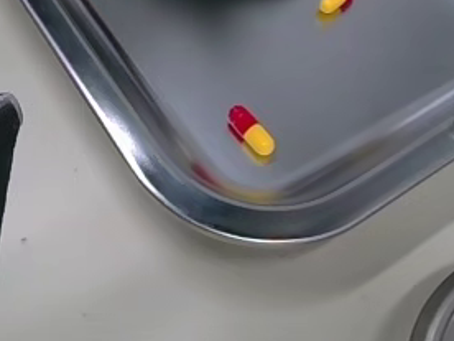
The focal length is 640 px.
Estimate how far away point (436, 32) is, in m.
0.265
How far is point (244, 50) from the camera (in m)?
0.254
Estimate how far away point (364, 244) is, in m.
0.207
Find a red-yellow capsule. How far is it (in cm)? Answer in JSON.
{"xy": [244, 122], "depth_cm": 22.9}
